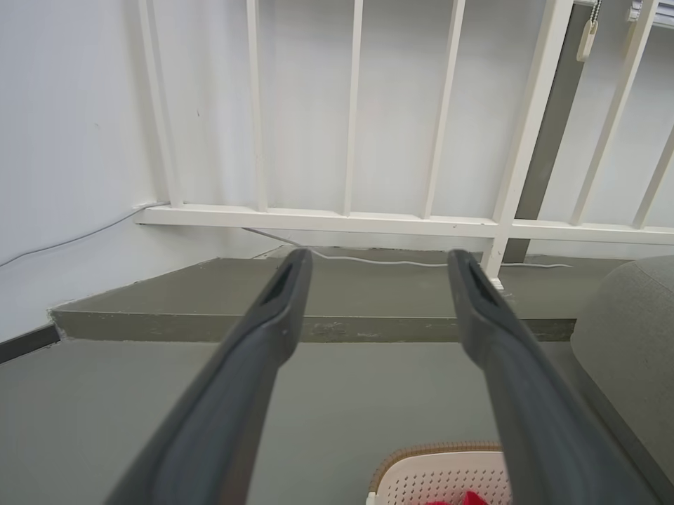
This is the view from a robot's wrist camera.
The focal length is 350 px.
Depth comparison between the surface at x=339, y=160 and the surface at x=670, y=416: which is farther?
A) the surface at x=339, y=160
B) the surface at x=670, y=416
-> A
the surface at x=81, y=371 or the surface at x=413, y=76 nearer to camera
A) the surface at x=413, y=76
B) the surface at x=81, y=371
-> B
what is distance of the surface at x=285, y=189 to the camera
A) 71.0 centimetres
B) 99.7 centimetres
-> B
